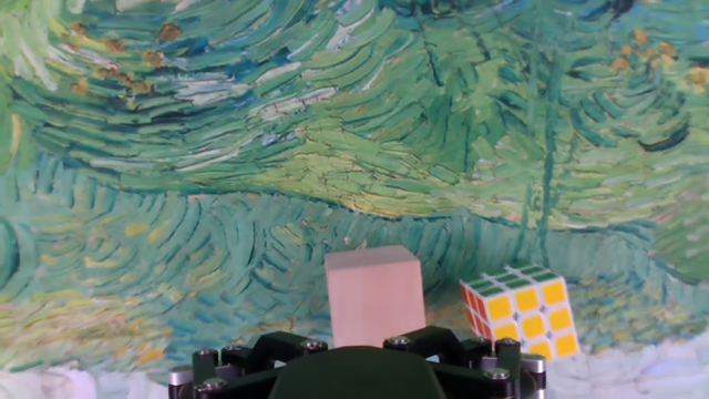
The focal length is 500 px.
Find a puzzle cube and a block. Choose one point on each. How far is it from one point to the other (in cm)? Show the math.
Puzzle cube: at (515, 298), depth ≈ 32.6 cm
Block: at (374, 282), depth ≈ 31.4 cm
Difference across the image ≈ 9.3 cm
Depth difference = 32.6 - 31.4 = 1.2 cm
Straight-line distance = √(difference across the image² + depth difference²) = √(9.3² + 1.2²) = 9.4 cm
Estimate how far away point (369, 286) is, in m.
0.314
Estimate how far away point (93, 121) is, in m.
0.340
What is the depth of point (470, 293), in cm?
35.5
